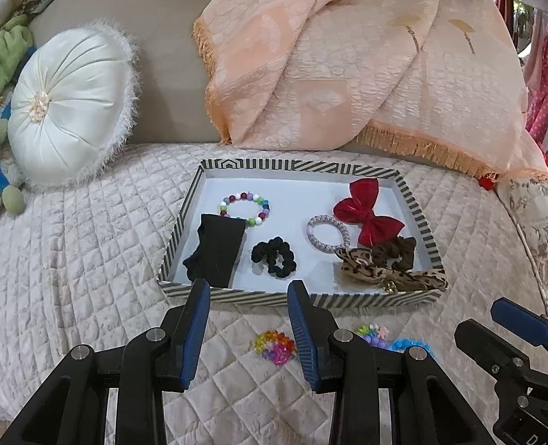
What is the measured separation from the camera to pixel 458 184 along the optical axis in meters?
0.450

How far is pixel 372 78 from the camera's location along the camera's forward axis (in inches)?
14.75

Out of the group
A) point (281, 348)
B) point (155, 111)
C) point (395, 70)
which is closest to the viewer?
point (281, 348)

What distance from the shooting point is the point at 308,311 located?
3.69 inches

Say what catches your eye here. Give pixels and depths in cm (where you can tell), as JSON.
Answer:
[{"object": "striped tray", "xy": [278, 297], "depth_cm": 24.1}, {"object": "black band", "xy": [215, 254]}, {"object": "black scrunchie", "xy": [274, 256], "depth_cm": 29.8}, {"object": "red bow", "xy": [365, 215], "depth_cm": 33.5}, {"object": "pink hair tie", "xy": [328, 233]}, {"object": "white round cushion", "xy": [71, 106], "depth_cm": 33.1}]

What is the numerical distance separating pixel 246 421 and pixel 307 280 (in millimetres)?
166

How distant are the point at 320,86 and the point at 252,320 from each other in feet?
1.289

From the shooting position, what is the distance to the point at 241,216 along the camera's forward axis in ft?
1.156

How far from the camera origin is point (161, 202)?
376mm

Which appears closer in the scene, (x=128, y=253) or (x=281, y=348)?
(x=281, y=348)

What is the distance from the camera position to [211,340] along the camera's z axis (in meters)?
0.234

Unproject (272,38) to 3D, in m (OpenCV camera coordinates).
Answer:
(0.006, -0.316, 0.363)

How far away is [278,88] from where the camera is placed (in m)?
0.434

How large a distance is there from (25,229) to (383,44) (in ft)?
2.481

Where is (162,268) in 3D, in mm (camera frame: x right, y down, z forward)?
(-117, 48, 251)

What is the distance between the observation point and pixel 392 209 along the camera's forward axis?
37.5 cm

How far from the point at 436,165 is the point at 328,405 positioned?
20.32 inches

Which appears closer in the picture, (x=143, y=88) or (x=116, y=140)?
(x=116, y=140)
